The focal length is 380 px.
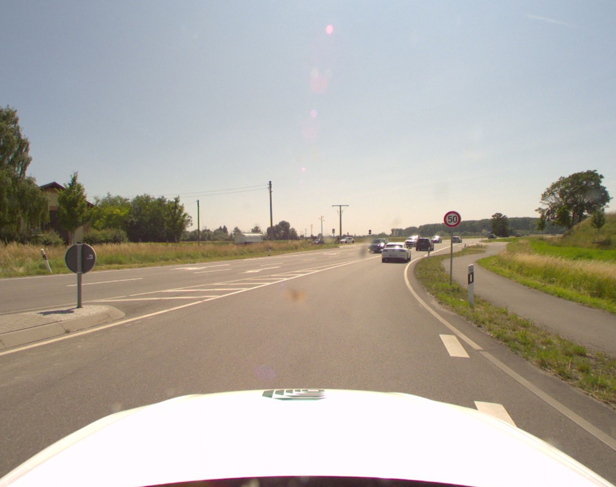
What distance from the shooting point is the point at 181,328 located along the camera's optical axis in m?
6.60

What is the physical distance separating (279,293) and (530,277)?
14.8m

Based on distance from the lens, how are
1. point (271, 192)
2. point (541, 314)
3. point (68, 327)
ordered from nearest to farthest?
point (68, 327) → point (541, 314) → point (271, 192)

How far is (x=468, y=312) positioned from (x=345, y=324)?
3.04 m

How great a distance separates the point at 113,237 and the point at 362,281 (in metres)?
40.5

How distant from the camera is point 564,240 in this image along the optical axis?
65.2 m

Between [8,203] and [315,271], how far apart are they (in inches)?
1371

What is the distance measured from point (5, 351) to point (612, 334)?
33.5 feet

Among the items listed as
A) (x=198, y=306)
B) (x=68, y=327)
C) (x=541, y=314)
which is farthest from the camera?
(x=541, y=314)

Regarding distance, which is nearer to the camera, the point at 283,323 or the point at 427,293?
the point at 283,323

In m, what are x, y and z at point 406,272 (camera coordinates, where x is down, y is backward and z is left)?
(1.44, -19.62, -4.92)

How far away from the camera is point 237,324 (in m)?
7.03

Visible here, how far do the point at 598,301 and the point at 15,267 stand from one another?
2361cm

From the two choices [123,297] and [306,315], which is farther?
[123,297]

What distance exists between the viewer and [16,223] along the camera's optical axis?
3943cm

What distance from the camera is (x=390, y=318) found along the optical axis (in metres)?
7.96

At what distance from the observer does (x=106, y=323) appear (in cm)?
688

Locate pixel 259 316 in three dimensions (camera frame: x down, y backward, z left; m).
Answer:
(1.48, -7.83, 1.02)

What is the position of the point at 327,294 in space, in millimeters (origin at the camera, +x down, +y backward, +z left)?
(1482, -11157, -524)

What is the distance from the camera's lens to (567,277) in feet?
53.7

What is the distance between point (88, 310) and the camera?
281 inches

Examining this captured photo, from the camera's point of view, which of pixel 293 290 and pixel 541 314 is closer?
pixel 541 314

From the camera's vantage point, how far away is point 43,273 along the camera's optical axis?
1577 centimetres
